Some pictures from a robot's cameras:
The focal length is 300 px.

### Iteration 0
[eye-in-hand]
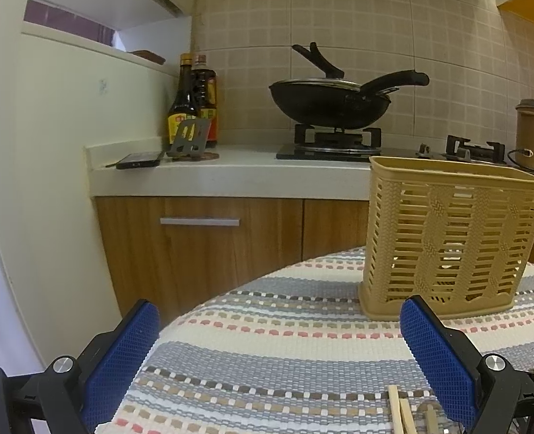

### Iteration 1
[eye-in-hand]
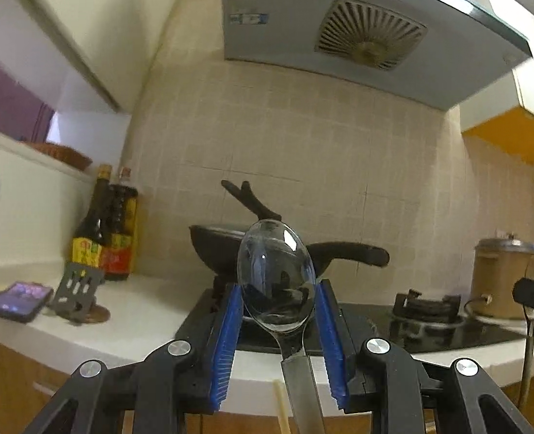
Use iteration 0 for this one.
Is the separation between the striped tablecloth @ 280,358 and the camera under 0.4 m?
Yes.
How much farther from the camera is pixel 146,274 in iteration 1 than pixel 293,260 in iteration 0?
0.340 m.
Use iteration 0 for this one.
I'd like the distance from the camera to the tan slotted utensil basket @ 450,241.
0.222 m.
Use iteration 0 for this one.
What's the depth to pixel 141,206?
0.499 m.
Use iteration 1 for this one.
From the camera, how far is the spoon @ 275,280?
0.129 m.
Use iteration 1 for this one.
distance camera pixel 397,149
0.965 m.
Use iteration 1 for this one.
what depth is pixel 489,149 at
1.010 m.
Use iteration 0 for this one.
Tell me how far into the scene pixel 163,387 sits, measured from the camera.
0.190 m.
